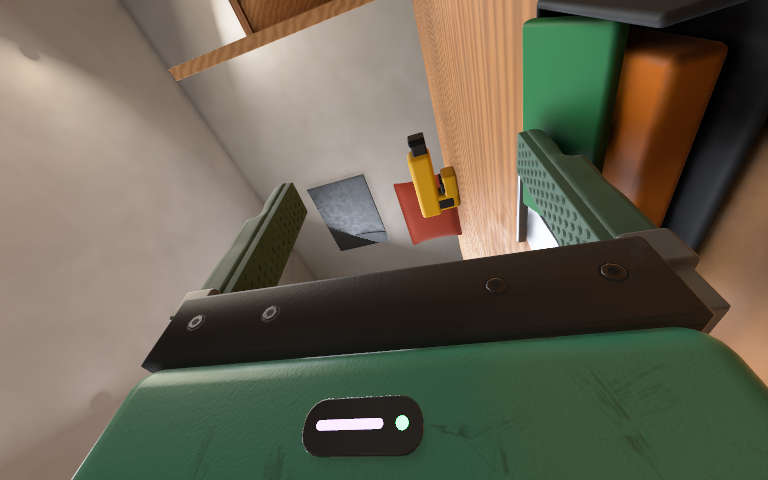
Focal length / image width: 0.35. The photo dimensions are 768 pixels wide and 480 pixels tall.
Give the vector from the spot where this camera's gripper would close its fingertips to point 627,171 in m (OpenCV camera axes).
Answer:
(0.076, 0.008, -0.047)

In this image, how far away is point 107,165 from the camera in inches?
72.02

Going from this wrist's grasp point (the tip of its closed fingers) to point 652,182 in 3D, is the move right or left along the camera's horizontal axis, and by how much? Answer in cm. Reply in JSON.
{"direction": "right", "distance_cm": 8.1}

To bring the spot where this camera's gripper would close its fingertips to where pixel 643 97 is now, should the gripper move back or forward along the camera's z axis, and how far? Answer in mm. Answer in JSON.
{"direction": "back", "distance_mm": 62}

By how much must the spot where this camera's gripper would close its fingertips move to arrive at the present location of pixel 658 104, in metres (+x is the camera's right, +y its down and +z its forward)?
(0.069, -0.006, -0.066)

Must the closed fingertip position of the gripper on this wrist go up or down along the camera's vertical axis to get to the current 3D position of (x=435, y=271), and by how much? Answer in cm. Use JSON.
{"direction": "down", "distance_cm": 3.9}

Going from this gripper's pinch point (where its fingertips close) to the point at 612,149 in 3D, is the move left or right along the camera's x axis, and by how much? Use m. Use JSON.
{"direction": "right", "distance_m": 0.075}

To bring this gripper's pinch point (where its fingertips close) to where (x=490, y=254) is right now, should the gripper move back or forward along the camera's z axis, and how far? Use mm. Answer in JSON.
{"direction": "forward", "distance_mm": 516}

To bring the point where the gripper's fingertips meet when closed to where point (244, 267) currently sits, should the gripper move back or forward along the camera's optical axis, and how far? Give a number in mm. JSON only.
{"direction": "back", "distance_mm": 41}

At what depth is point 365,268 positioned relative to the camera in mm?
4004

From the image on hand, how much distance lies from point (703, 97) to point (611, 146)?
0.028m

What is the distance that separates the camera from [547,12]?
11.4 cm

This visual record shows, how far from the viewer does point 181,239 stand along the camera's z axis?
2.222 m

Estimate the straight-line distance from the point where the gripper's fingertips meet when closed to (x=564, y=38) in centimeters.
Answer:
8.1

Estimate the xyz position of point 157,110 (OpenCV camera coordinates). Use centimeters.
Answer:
(-174.6, -99.8, 226.9)

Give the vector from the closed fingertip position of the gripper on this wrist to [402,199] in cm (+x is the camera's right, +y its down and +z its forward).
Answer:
(8.5, -17.3, 133.9)

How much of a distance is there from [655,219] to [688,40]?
0.186ft

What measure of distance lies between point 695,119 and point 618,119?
0.020m

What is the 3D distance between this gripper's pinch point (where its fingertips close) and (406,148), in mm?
2872

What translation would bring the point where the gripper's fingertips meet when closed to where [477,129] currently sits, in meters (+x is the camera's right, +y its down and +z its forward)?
(0.143, -0.147, 0.328)
